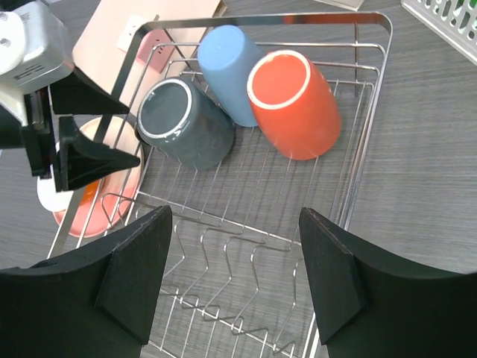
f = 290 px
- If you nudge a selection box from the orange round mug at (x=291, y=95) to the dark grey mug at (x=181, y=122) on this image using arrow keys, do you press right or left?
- left
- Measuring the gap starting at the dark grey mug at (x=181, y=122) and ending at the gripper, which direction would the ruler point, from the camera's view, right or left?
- right
